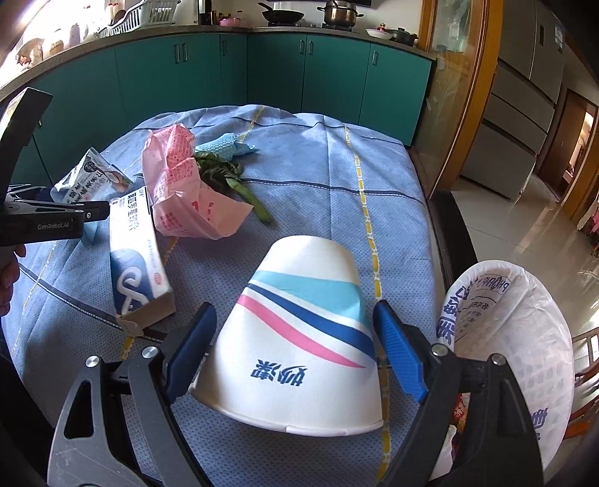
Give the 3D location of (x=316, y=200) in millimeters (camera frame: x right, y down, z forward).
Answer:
(18, -39, 208)

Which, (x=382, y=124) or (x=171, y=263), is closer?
(x=171, y=263)

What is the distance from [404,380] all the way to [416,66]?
5.547 ft

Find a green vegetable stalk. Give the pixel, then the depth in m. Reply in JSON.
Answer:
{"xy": [239, 183], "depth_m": 0.196}

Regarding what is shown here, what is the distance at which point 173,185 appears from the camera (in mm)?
106

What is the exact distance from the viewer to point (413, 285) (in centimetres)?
15.2

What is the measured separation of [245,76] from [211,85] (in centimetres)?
44.3

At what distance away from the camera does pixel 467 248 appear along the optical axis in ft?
2.823

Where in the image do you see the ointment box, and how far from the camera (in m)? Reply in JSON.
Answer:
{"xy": [139, 262], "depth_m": 0.121}

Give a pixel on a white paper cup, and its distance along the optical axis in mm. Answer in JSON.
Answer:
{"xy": [300, 337], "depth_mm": 84}

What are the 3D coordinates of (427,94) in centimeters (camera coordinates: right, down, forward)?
(89.3, -101.4, 114.8)

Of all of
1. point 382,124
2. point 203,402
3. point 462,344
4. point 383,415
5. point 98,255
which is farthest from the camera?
point 382,124

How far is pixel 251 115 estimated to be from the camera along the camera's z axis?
1.091 feet

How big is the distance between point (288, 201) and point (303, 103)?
5.097ft

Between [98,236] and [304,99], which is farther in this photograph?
[304,99]

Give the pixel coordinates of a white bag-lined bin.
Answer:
(513, 356)

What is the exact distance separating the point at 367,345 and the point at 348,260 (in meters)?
0.041

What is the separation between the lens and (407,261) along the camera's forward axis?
16.7 centimetres

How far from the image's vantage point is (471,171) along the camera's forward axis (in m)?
1.241

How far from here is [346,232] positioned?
0.184 m

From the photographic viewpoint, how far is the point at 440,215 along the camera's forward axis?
100.1 cm

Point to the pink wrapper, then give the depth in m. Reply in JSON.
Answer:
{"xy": [184, 187], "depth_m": 0.111}
